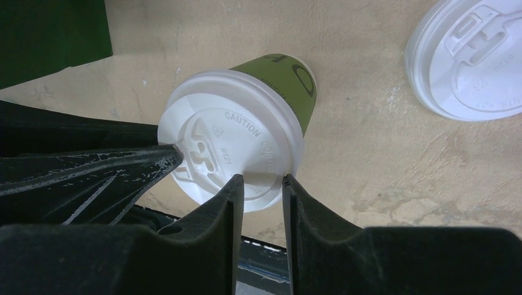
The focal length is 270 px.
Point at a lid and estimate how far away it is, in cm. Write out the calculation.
Location: (229, 122)
Endpoints: (164, 112), (295, 171)
Apparent size = sqrt((295 - 164)^2 + (171 - 112)^2) = 144 px
Actual size ≈ 7.9 cm
Distance from the camera = focal length * actual size / apparent size = 270 * 7.9 / 144 = 14.8 cm
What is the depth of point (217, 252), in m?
0.067
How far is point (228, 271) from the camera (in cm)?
8.4
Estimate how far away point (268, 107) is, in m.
0.133
